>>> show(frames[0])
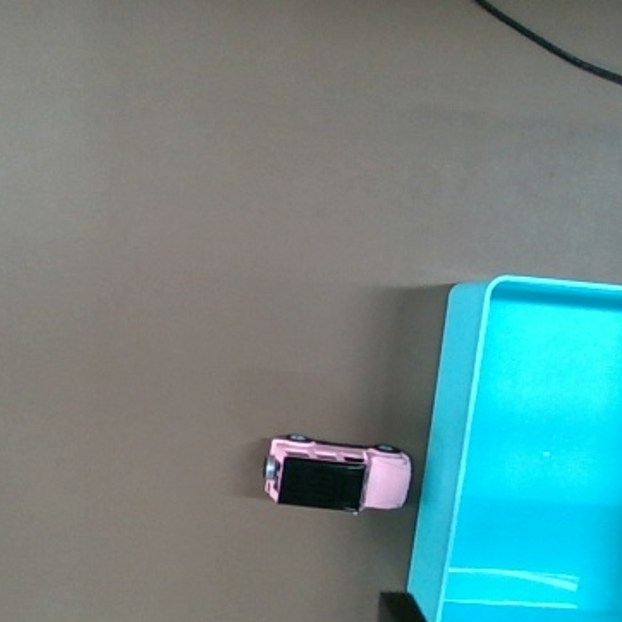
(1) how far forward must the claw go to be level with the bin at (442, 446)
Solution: 0.378m
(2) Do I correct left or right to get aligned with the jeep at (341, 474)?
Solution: right
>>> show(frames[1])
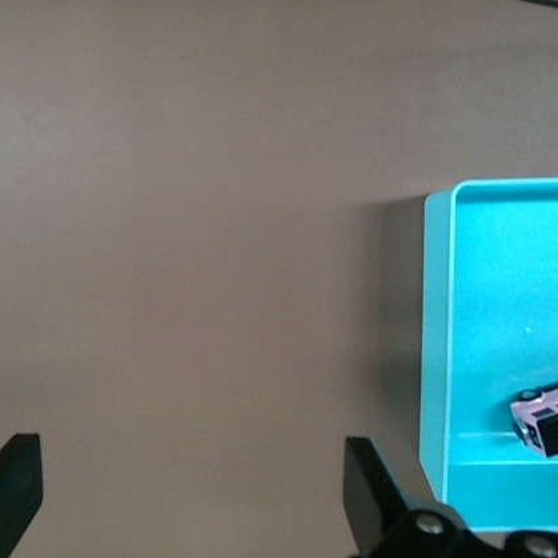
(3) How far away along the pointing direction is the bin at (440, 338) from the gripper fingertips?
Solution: 0.286m
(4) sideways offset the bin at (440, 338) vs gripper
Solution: right by 0.198m
